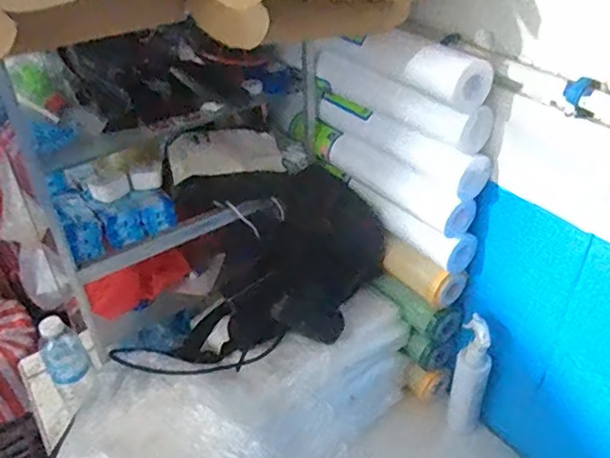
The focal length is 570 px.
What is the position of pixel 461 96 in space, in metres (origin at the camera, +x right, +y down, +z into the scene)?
(0.176, -0.149, 0.636)

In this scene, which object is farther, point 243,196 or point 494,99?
point 243,196

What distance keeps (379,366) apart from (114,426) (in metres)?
0.40

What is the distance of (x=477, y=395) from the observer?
895 millimetres

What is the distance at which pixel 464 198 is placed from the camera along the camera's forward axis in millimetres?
734

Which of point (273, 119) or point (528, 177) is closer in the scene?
point (528, 177)

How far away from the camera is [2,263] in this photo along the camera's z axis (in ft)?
6.74

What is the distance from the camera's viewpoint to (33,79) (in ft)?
2.43

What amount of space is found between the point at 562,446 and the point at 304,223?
0.53 m

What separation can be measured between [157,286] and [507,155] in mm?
578

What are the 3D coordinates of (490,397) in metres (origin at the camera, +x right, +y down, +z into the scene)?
(0.289, 0.263, 0.883)

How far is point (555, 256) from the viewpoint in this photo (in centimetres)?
73.3

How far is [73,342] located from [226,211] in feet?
1.08

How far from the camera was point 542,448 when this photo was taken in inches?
32.65

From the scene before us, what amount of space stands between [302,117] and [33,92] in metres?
0.39

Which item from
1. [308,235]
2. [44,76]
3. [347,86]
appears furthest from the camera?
[308,235]

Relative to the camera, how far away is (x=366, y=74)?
82.1 cm

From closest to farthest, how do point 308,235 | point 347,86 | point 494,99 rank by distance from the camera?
point 494,99 → point 347,86 → point 308,235

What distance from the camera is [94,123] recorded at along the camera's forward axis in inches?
30.36

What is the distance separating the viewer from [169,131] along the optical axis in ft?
2.78

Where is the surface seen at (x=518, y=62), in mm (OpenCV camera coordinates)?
(243, -189, 643)

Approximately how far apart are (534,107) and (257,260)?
529 millimetres

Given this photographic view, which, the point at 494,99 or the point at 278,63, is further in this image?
the point at 278,63
